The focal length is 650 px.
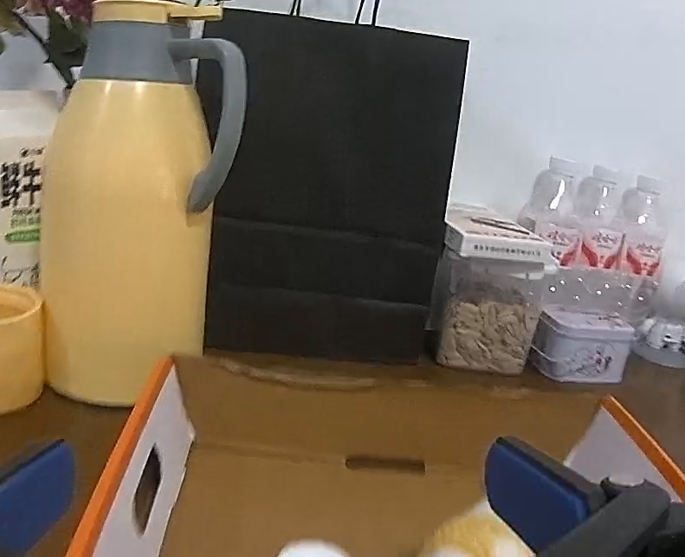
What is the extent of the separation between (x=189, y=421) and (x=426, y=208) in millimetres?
311

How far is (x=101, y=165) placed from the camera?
0.44 m

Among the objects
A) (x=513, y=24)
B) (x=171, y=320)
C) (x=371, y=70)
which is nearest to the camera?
(x=171, y=320)

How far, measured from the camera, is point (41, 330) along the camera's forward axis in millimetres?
463

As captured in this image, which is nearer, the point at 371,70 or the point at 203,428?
the point at 203,428

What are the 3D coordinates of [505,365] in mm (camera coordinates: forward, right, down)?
(668, 173, 92)

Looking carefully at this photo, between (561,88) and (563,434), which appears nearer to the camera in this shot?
(563,434)

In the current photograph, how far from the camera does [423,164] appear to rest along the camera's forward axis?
2.007 feet

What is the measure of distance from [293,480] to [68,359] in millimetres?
200

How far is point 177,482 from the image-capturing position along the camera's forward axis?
39.3cm

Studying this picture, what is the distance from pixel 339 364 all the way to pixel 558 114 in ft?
1.30

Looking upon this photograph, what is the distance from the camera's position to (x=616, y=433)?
0.43 meters

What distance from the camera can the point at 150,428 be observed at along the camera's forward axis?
35.5cm

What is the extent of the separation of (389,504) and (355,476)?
3.7cm

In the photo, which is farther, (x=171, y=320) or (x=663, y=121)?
(x=663, y=121)

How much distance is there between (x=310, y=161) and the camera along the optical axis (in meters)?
0.61

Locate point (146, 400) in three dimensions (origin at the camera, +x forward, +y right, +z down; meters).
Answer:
(0.359, -0.113, 0.071)

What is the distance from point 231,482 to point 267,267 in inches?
10.09

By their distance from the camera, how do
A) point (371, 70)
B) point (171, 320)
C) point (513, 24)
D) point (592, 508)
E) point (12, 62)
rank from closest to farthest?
point (592, 508) < point (171, 320) < point (371, 70) < point (12, 62) < point (513, 24)

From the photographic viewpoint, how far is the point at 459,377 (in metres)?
0.65

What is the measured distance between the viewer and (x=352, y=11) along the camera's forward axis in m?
0.67

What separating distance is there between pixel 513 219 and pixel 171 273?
0.45m

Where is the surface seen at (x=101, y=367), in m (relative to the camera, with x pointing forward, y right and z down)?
(0.473, -0.185, 0.069)
